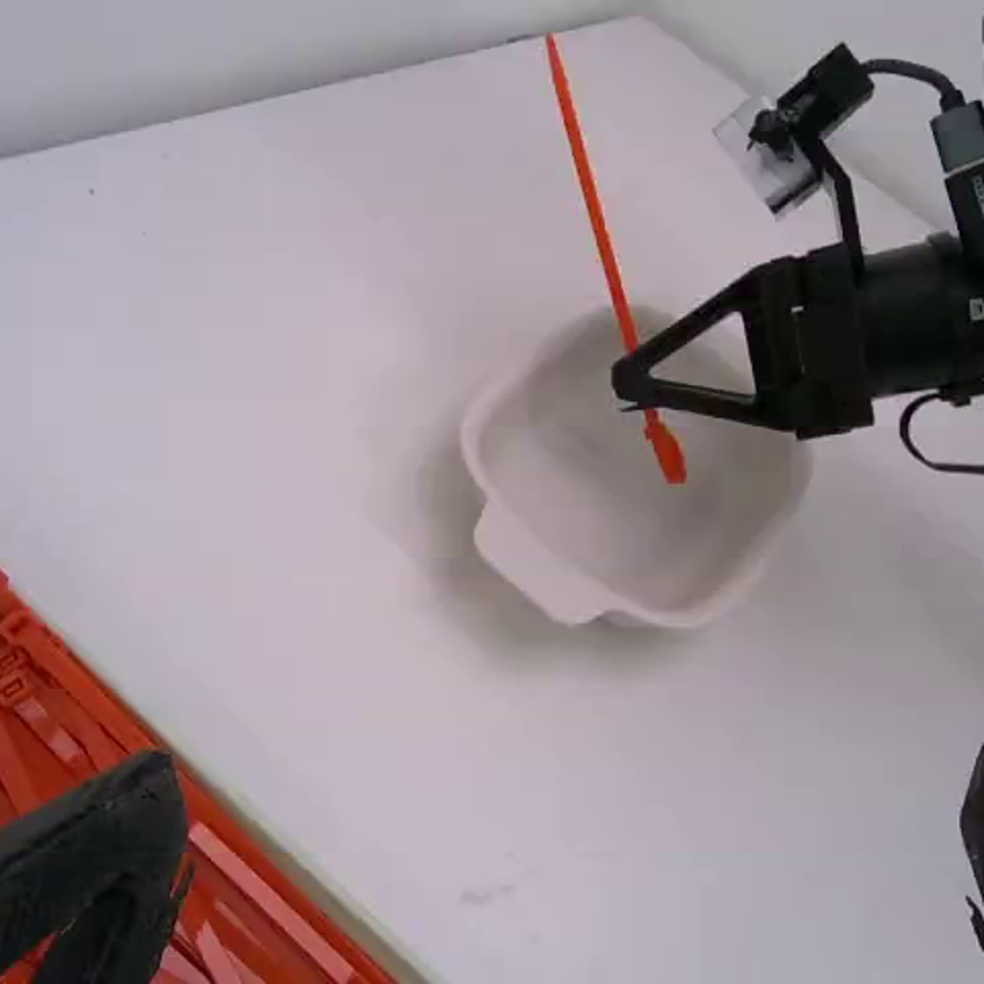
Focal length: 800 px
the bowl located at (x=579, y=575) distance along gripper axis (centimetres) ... 19.7
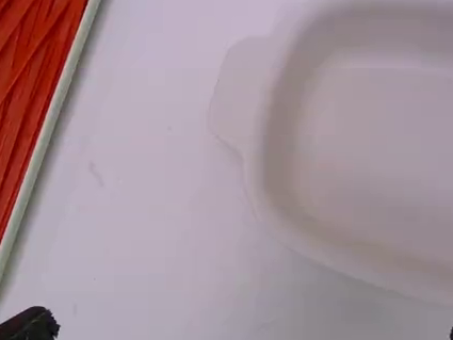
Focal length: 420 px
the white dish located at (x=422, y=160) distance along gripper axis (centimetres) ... 14.2
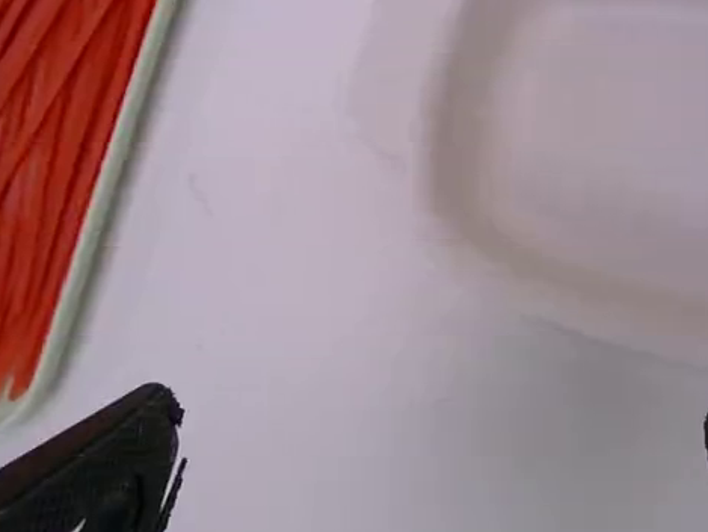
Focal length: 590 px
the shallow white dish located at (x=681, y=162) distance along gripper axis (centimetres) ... 12.8
